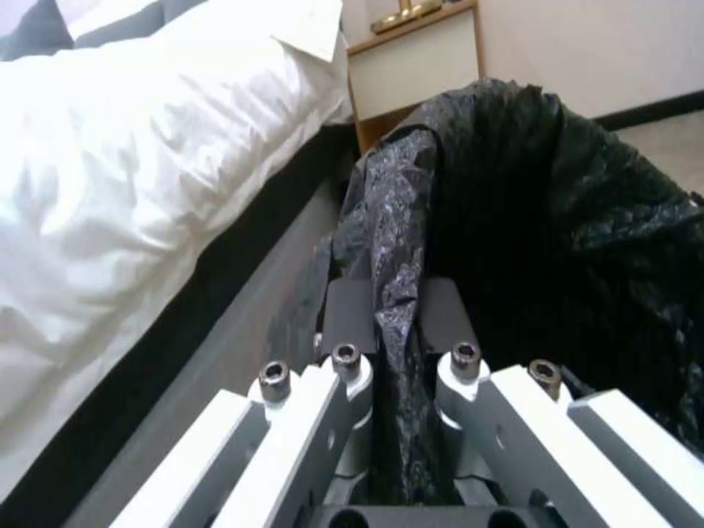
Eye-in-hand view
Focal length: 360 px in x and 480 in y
- closer to camera: the spot at pixel (x=636, y=41) or the spot at pixel (x=160, y=127)?
- the spot at pixel (x=160, y=127)
- the depth at the spot at pixel (x=65, y=152) (cm)?
- 40.4 cm
- Would you say the spot at pixel (x=36, y=169) is behind the spot at pixel (x=531, y=58), depth-wise, from the camera's view?
- no
- What's the distance from my viewpoint to the spot at pixel (x=118, y=329) (cm)?
- 44.1 cm
